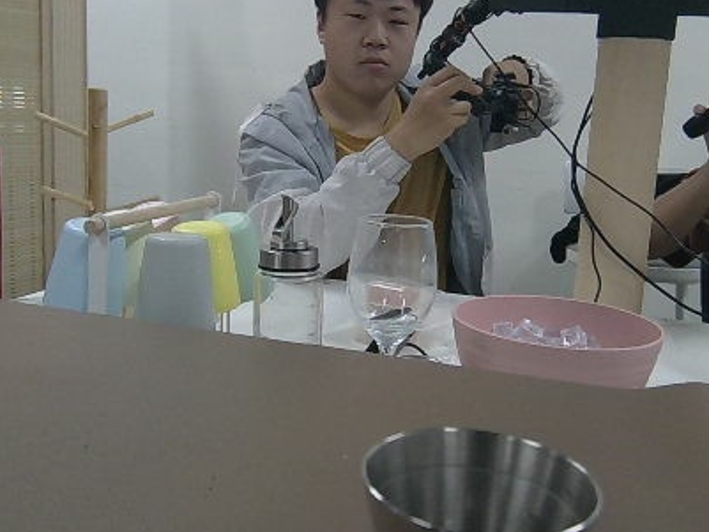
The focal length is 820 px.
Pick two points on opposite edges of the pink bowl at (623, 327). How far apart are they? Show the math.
Physical size ≈ 17.9 cm
Edge pixels: (453, 323), (658, 353)
Size in pixels = sqrt((658 - 453)^2 + (353 - 323)^2) = 207 px
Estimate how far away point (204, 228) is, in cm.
80.8
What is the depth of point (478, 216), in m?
1.36
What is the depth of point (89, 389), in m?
0.52
